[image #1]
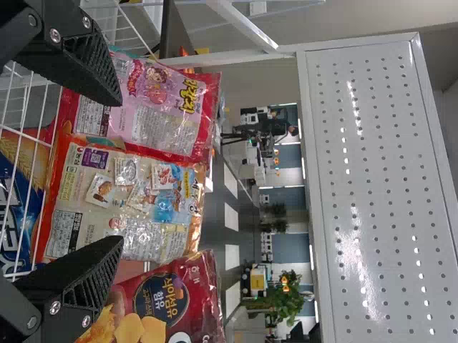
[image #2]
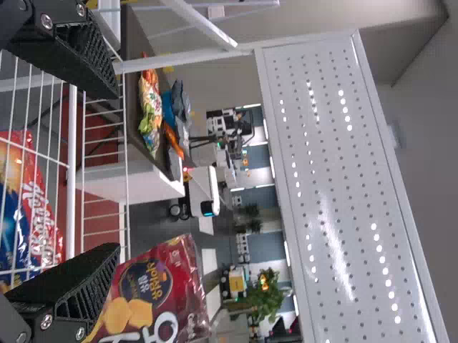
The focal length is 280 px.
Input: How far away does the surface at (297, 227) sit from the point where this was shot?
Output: Close to 0.417 m.
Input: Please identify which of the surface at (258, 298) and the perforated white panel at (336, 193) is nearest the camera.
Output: The perforated white panel at (336, 193), I think.
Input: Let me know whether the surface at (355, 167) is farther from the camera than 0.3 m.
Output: yes
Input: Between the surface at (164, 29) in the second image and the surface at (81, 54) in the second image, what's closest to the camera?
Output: The surface at (81, 54) in the second image is nearer.
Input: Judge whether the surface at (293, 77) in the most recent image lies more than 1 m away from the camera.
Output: no
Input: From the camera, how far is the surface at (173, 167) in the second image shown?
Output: Depth: 1.834 m.
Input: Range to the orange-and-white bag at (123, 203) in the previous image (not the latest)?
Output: Roughly 0.368 m from the viewpoint.
